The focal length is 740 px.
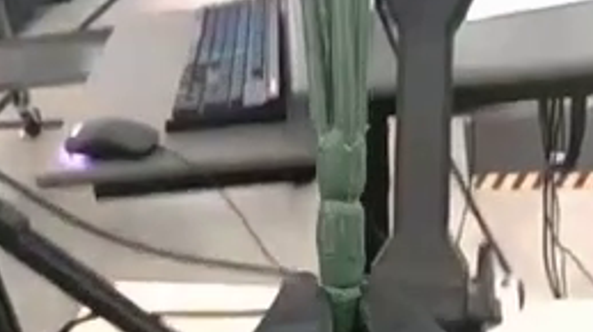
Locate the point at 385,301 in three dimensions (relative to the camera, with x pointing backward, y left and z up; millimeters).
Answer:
(-94, -11, -17)

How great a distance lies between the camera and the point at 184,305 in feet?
2.43

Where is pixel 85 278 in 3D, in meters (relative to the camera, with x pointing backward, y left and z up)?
(-0.572, 0.166, -0.088)

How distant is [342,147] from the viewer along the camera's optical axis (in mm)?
99

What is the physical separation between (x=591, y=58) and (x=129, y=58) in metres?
0.68

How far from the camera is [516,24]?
91.8 centimetres

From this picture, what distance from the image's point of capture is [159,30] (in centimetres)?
126.2

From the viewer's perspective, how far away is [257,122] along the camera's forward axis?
0.96 metres

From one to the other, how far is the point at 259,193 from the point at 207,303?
228 millimetres

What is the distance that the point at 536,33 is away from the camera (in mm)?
891

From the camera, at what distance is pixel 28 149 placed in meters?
2.94

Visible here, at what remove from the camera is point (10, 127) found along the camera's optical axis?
10.360ft

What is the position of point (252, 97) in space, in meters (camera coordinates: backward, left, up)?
(-0.954, 0.057, 0.088)

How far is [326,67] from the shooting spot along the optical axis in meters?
0.10
